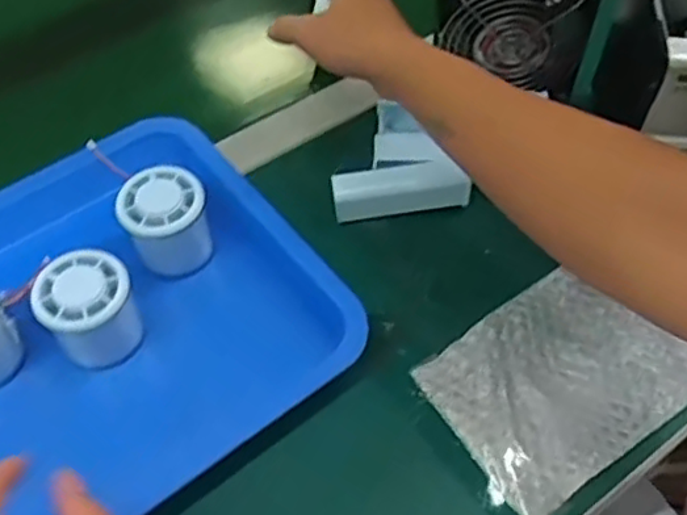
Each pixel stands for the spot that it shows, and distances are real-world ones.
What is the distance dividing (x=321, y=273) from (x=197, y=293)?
10.4 centimetres

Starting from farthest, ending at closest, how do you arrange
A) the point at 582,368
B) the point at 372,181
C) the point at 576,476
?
the point at 372,181 > the point at 582,368 > the point at 576,476

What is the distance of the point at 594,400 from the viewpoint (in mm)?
485

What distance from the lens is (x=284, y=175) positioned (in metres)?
0.61

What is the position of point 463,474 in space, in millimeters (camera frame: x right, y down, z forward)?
(73, 133, 459)

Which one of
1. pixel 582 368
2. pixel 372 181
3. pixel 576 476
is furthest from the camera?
pixel 372 181

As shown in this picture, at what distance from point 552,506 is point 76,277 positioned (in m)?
0.32

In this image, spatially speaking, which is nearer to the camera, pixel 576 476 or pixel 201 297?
pixel 576 476

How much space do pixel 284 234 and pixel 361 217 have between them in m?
0.07

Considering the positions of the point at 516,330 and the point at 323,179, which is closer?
the point at 516,330

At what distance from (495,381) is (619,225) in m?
0.14

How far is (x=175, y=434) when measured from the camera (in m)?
0.54

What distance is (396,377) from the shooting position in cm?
50.0

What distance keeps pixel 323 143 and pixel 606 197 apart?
253 mm

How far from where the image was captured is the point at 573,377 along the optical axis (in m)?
0.50

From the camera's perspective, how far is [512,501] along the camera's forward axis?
452 mm

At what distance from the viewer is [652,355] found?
1.639ft

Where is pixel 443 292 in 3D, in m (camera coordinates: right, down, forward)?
(0.072, 0.025, 0.542)

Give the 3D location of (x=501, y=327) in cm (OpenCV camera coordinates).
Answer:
(10.7, 4.8, 50.8)

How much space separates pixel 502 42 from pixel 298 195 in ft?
0.66

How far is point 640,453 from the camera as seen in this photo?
0.46m

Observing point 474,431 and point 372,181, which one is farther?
point 372,181

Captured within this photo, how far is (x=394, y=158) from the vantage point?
1.886 feet
